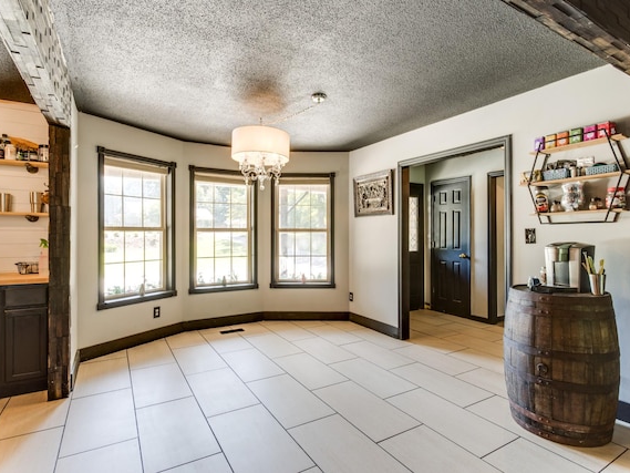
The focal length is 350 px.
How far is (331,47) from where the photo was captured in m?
2.26

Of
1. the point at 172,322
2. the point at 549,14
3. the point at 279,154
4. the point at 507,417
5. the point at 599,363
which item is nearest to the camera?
the point at 549,14

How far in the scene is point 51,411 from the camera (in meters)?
2.53

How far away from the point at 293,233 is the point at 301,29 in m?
3.33

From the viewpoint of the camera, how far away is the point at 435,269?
5.85 meters

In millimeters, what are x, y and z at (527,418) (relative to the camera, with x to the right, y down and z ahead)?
(1351, 1152, 2184)

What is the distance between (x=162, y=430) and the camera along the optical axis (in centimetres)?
226

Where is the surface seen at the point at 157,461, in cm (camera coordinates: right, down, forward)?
(-87, 125, 196)

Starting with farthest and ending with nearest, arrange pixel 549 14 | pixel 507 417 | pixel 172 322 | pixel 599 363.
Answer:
1. pixel 172 322
2. pixel 507 417
3. pixel 599 363
4. pixel 549 14

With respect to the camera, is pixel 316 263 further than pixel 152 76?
Yes

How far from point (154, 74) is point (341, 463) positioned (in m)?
2.94

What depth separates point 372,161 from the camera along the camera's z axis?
15.3 feet

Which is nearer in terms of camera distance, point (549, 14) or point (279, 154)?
point (549, 14)

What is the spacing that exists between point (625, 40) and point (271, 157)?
243 centimetres

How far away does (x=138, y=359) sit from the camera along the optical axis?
3.55m

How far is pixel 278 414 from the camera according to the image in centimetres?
244

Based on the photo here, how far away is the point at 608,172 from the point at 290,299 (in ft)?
12.7

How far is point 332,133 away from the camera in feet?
13.7

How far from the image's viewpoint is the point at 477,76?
8.70ft

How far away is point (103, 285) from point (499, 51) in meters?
4.08

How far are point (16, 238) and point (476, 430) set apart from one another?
13.0 ft

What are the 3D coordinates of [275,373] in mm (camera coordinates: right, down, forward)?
(-357, 1240, 3157)

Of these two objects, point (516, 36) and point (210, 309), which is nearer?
point (516, 36)
